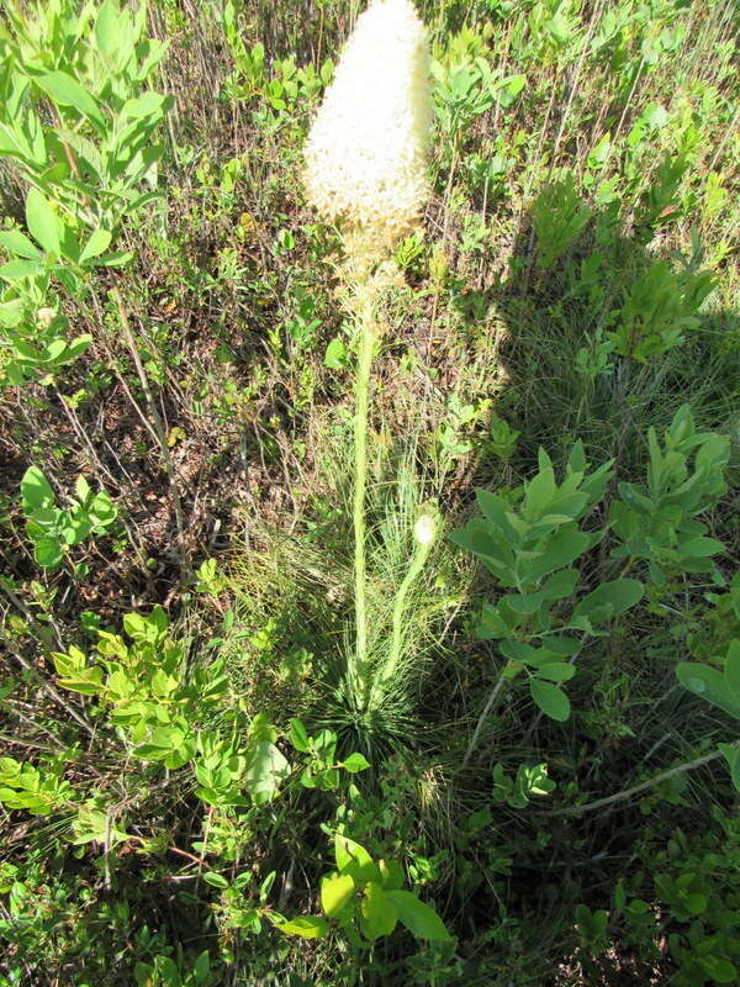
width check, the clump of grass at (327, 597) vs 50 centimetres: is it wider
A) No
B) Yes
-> A
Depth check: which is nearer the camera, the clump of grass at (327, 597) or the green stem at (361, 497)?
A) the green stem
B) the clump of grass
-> A
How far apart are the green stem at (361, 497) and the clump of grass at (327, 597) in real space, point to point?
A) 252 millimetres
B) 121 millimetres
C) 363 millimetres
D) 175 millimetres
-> A
